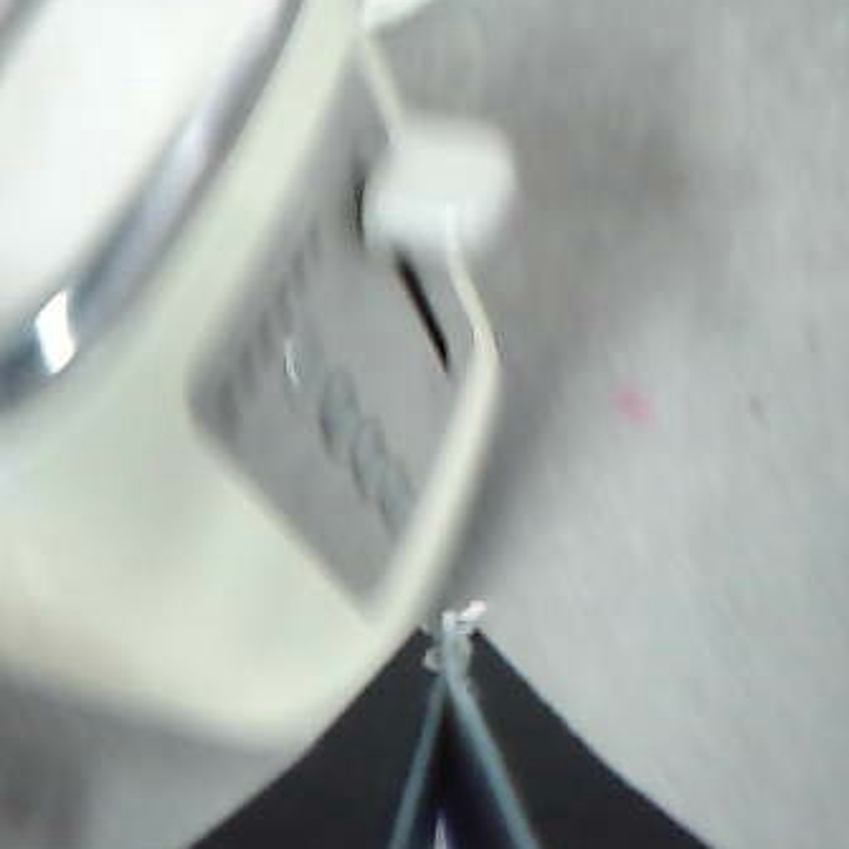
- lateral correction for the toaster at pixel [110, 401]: 6 centimetres to the left
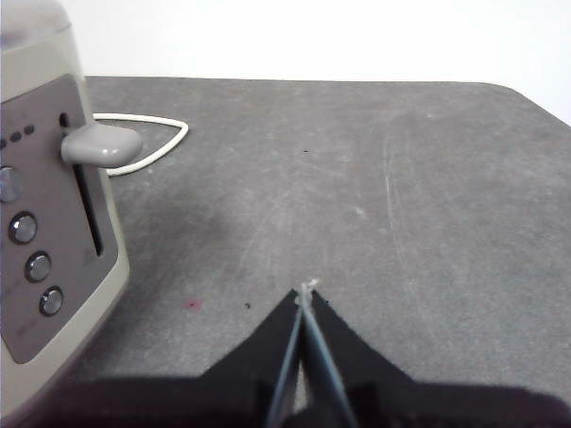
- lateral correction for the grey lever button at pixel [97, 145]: 10 centimetres to the left
